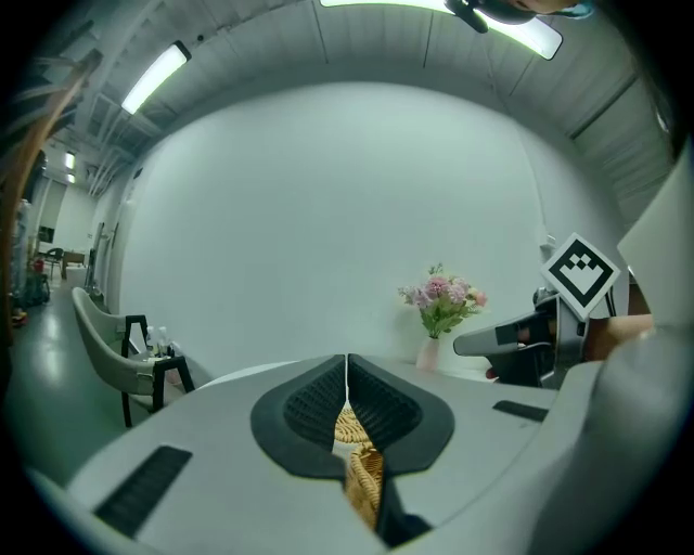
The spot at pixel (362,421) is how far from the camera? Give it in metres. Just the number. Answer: 0.085
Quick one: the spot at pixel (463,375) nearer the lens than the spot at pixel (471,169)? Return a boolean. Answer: true
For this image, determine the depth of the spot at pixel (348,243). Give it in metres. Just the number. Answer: 0.575
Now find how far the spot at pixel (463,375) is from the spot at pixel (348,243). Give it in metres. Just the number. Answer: 0.645
